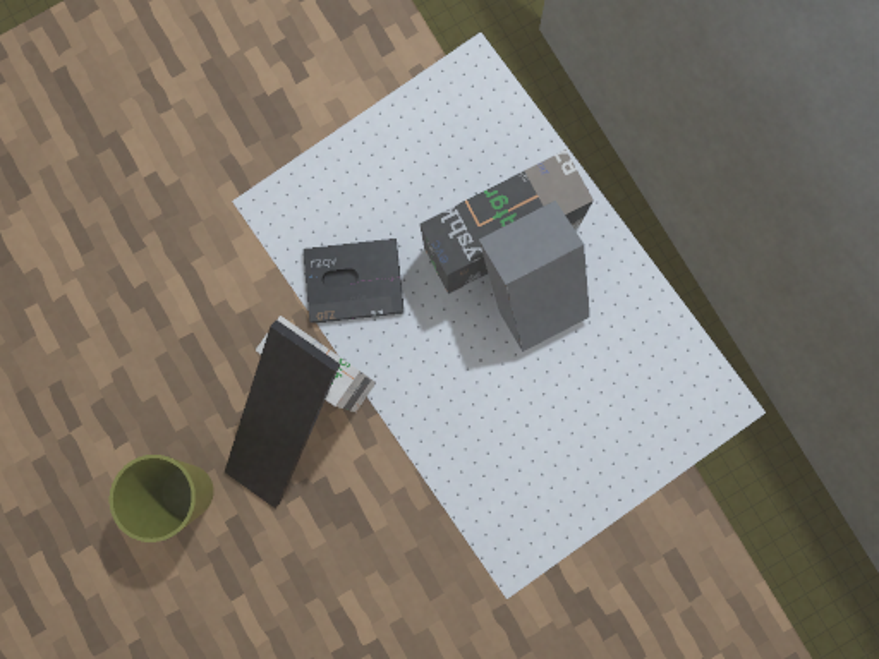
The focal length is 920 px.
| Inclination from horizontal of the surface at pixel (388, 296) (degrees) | 0 deg |
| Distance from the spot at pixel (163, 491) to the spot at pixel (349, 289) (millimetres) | 248 millimetres |
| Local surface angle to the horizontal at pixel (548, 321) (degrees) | 70 deg |
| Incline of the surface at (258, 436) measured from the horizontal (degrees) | 53 deg |
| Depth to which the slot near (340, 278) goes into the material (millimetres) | 10 millimetres |
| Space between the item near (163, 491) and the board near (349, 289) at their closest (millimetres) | 163 millimetres |
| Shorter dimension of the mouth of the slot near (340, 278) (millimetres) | 16 millimetres |
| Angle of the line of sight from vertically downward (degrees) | 7 deg |
